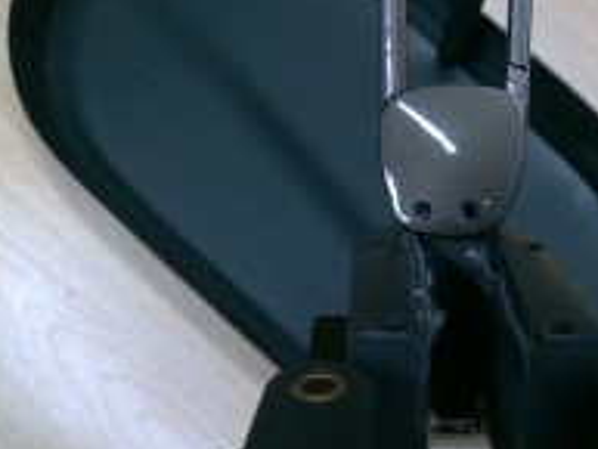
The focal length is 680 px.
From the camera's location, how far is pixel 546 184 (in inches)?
10.89

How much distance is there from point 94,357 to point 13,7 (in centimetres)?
13.9

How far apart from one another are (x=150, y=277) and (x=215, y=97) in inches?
3.16

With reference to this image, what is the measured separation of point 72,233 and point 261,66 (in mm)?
105

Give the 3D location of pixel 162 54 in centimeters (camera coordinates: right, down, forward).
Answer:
(-5.6, -7.2, 30.1)

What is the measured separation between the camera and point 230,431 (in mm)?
275

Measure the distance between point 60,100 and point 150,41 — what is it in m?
0.045

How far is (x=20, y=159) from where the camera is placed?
302 mm

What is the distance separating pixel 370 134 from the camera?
0.942 feet

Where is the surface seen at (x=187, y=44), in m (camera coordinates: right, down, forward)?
(-0.046, -0.076, 0.301)

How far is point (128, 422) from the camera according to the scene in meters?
0.279

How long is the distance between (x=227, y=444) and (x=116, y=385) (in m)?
0.051

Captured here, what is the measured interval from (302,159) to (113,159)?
7.9 centimetres

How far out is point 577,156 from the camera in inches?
10.85

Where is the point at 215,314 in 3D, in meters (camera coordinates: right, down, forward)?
(-0.033, 0.037, 0.283)

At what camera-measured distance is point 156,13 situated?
30.4cm

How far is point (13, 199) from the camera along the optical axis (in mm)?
299

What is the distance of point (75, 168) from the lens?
285 mm
